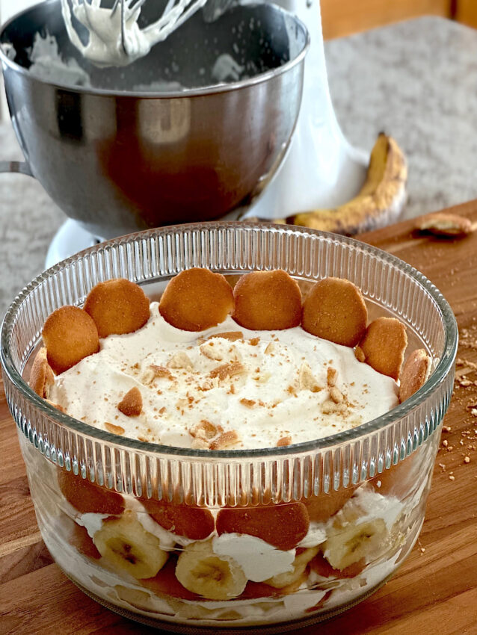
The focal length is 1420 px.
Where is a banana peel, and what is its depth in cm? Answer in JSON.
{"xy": [368, 198], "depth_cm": 109.3}
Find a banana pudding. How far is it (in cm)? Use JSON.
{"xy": [231, 406], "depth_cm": 65.4}
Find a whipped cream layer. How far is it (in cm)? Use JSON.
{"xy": [223, 386], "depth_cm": 67.3}
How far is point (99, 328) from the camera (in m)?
0.717
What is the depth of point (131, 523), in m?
0.602
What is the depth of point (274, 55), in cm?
97.3
